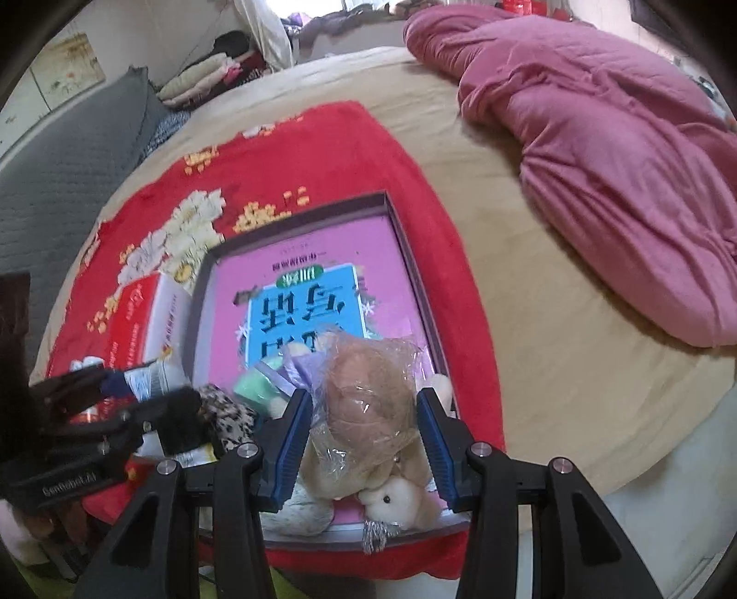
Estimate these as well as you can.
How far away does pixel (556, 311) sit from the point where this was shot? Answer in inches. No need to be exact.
8 in
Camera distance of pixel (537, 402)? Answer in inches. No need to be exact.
7 in
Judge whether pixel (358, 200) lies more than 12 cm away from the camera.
yes
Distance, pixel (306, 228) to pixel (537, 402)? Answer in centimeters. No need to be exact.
29 cm
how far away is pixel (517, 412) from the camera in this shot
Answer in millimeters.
186 mm
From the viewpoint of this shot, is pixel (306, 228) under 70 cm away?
yes
